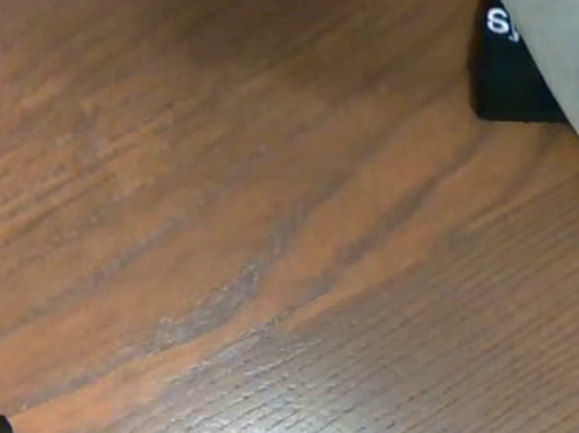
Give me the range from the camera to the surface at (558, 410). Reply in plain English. 22.7 centimetres from the camera.
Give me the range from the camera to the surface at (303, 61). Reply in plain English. Depth: 23.0 centimetres.
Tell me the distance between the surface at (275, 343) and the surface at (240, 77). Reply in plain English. My estimate is 9.7 centimetres.
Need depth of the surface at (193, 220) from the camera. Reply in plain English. 23.1 centimetres.
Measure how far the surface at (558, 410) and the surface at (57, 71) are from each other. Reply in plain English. Somewhere around 21.9 centimetres.
